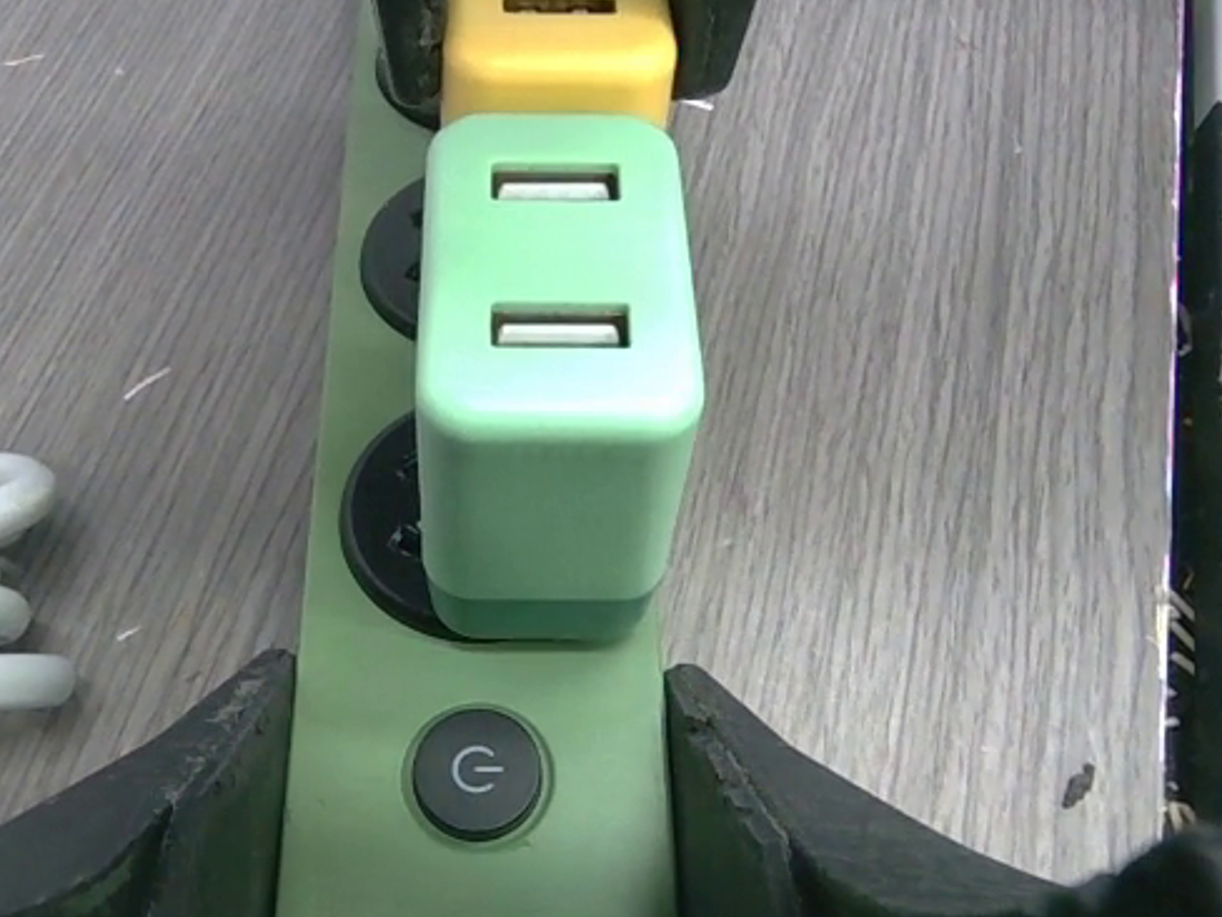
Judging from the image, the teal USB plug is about 54 millimetres long.
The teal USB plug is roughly 25 millimetres across.
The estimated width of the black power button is 15 millimetres.
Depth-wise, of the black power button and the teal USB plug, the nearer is the teal USB plug.
